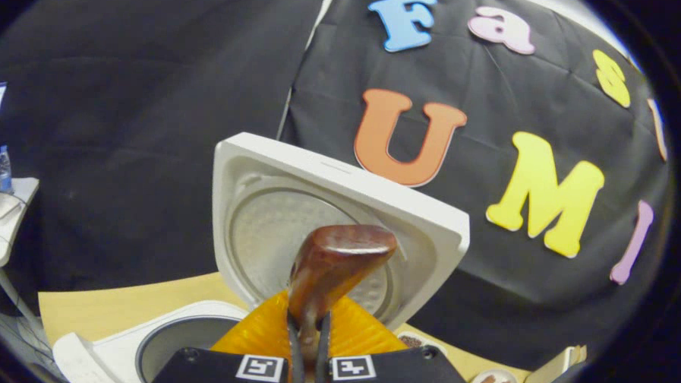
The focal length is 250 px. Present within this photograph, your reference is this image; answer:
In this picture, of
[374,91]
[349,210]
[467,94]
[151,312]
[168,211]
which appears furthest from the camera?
[168,211]

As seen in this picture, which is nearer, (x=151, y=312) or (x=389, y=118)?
(x=151, y=312)

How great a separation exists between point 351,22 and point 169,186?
1.027 m

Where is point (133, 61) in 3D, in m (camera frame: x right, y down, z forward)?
(-0.709, -0.548, 0.495)

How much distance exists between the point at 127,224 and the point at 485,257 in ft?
4.189

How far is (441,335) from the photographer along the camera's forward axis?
1.960 ft

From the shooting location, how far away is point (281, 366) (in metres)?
0.058

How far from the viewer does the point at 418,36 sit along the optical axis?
62.2cm

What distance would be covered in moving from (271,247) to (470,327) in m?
0.733

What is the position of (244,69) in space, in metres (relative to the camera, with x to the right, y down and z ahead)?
(-0.319, -0.490, 0.702)

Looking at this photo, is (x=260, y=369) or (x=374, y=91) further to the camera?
(x=374, y=91)

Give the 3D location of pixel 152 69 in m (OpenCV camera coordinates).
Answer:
(-0.668, -0.528, 0.581)

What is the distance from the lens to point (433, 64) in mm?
617

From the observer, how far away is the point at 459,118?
2.007 ft

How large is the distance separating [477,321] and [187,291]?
0.781 metres

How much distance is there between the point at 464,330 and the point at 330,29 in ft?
4.091

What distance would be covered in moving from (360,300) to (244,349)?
125 millimetres

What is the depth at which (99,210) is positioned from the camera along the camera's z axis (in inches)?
22.81

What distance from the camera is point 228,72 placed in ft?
2.324

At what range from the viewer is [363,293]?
178 mm

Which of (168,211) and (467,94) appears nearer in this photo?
(467,94)

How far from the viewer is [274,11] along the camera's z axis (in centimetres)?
64.3

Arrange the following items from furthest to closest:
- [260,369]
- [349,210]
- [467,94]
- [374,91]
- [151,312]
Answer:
[374,91] > [467,94] > [151,312] > [349,210] > [260,369]
